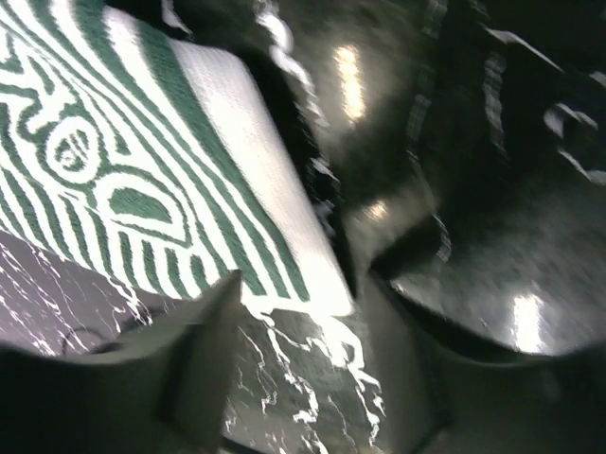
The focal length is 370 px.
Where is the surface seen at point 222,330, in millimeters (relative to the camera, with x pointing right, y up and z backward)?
(-26, -31, -116)

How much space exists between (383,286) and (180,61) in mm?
101

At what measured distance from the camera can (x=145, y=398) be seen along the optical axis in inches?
2.40

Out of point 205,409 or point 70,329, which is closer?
point 205,409

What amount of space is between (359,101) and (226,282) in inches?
2.90

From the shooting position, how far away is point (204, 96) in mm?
127

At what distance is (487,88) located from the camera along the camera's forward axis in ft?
0.314

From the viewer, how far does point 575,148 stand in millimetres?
94

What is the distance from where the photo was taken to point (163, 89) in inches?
5.19

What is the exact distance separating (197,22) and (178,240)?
0.343 feet

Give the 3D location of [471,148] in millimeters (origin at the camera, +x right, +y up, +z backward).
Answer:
(47, 24, -106)

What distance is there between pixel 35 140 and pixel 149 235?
0.233 feet

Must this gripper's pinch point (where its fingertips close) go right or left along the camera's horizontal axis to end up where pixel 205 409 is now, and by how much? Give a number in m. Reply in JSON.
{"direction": "left", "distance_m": 0.025}

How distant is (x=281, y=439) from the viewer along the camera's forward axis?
0.952 ft

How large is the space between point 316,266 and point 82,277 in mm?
226

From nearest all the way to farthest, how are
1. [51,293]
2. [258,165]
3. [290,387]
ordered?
[258,165] → [290,387] → [51,293]

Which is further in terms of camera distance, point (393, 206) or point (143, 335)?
point (393, 206)

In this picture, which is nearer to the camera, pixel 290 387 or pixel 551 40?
pixel 551 40

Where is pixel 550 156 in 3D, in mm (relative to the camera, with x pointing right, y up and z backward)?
(65, 20, -98)

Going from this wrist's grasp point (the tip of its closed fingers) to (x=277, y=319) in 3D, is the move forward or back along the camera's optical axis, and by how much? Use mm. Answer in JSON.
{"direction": "forward", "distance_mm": 49}

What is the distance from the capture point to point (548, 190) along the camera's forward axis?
4.03 inches

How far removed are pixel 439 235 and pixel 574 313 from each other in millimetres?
49

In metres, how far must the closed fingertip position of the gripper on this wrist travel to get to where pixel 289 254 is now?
0.016

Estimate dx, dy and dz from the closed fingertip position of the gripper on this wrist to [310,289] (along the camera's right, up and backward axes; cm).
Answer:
(0.3, -0.7, -1.9)

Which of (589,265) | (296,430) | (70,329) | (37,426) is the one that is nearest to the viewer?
(37,426)

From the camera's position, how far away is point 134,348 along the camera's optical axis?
7.5 centimetres

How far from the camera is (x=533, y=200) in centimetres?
10.6
